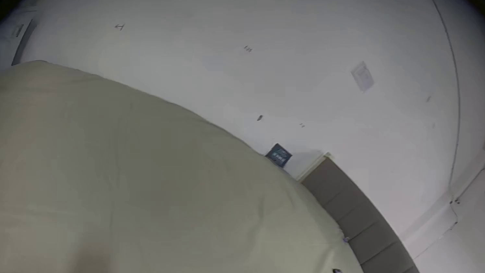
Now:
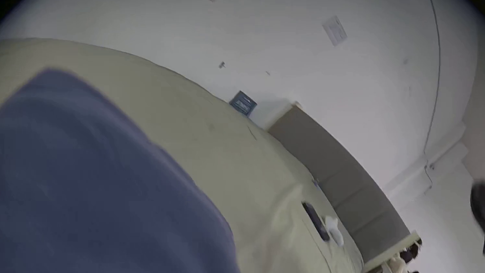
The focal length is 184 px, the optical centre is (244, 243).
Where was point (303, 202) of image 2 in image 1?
[334, 268]
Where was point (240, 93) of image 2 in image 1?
[277, 145]
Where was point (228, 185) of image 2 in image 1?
out of view
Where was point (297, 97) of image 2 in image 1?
[329, 149]
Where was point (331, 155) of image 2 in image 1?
[360, 212]
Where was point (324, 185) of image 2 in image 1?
[353, 242]
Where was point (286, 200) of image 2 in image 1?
out of view
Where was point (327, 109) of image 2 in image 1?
[357, 157]
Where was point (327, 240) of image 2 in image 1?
out of view
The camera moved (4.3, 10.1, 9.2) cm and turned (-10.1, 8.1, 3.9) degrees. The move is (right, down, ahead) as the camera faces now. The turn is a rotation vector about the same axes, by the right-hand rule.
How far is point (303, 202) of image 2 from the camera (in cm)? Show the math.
Same point in image 1: (334, 268)
Lens distortion: too large to triangulate
Estimated depth ≈ 59.9 cm
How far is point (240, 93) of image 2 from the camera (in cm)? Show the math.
Same point in image 1: (277, 145)
Lens distortion: too large to triangulate
Estimated depth ≈ 93.2 cm
